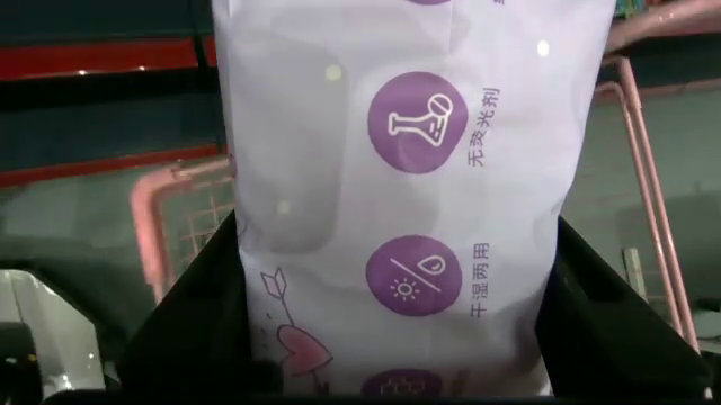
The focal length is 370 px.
the surface at column 24, row 258 camera range: 27.3 in.
the surface at column 185, row 45 z distance from camera: 19.9 in.
estimated 3D distance, the surface at column 118, row 36 to the surface at column 90, row 273: 19.6 in.
range offset the surface at column 90, row 273 behind the surface at column 118, row 36: 10.5 in.
